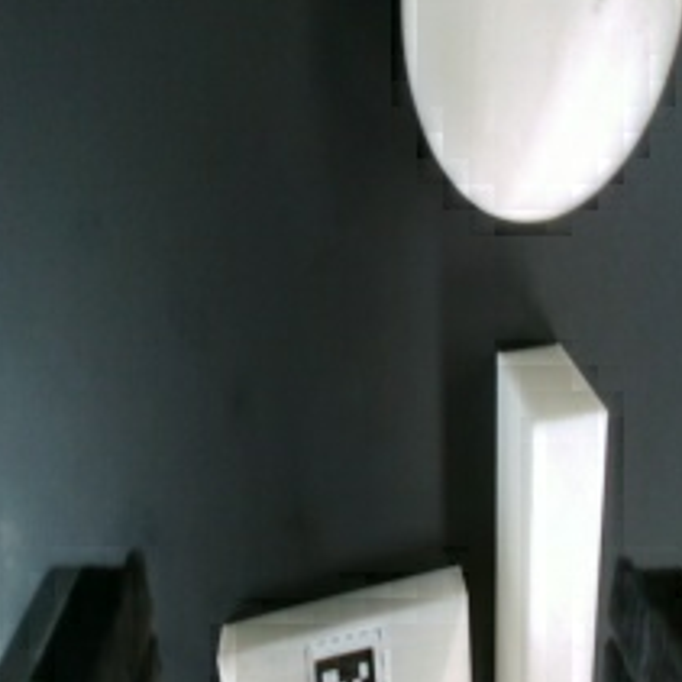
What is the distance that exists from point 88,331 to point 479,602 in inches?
5.64

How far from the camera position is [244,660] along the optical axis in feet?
0.57

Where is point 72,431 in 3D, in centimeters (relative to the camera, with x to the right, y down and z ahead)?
(-8.8, 1.7, 16.9)

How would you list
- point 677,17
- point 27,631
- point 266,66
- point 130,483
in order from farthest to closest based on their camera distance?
point 130,483 > point 266,66 > point 677,17 > point 27,631

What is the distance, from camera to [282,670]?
0.17 metres

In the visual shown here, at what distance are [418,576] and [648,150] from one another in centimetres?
10.7

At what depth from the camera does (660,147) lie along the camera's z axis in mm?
156

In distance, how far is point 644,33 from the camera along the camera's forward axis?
9.5cm

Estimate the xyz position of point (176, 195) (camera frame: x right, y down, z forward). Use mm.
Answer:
(-50, -25, 155)

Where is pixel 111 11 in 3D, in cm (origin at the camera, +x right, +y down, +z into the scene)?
(-6.4, -5.2, 14.4)

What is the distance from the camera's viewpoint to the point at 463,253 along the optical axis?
0.16m

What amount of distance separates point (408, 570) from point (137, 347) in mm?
102

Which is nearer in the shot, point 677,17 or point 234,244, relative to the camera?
point 677,17

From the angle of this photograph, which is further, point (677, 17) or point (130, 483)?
point (130, 483)

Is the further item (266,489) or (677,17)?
(266,489)

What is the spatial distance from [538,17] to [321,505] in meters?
0.11

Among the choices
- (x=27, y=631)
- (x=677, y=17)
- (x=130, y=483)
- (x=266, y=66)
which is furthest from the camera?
(x=130, y=483)

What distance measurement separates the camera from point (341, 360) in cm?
16.7

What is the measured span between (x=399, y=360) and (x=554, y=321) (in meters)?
0.05

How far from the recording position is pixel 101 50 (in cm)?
14.6

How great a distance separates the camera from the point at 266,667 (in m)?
0.17

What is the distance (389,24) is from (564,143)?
6.2cm

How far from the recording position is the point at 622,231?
161 mm
